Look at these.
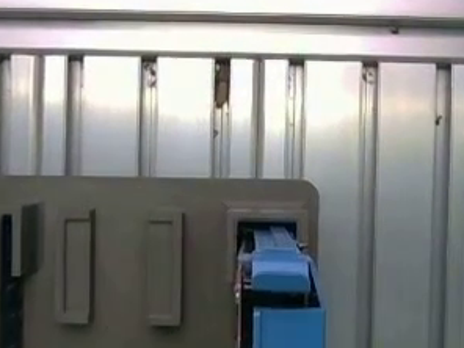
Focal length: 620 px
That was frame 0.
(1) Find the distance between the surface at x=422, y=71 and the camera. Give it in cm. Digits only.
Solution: 33.6
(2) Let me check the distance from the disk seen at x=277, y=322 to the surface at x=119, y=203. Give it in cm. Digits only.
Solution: 17.1
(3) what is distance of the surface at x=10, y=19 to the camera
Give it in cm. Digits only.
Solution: 34.1
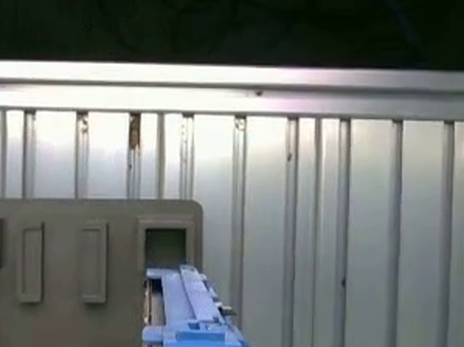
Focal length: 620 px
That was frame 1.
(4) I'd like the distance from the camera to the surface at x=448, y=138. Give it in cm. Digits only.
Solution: 49.8
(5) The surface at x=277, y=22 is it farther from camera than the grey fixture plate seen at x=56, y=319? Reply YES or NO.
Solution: YES.
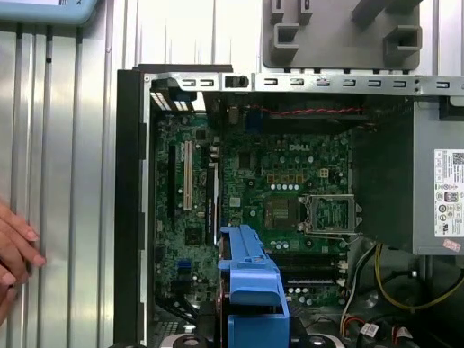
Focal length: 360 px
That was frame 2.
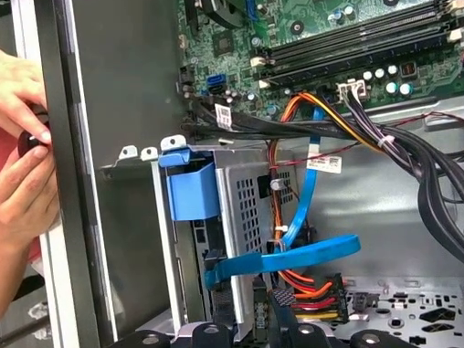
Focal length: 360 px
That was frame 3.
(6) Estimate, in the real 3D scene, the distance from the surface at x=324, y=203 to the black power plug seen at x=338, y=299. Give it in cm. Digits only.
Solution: 14.1
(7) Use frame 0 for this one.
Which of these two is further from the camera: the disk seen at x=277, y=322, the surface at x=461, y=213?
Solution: surface at x=461, y=213
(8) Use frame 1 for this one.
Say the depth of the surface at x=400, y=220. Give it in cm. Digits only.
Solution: 49.0
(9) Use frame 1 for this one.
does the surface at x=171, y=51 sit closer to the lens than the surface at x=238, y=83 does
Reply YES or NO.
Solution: NO.
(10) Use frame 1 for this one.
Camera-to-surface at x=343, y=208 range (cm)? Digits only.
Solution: 48.8
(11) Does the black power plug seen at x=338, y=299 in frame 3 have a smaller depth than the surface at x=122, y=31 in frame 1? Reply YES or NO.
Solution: YES.
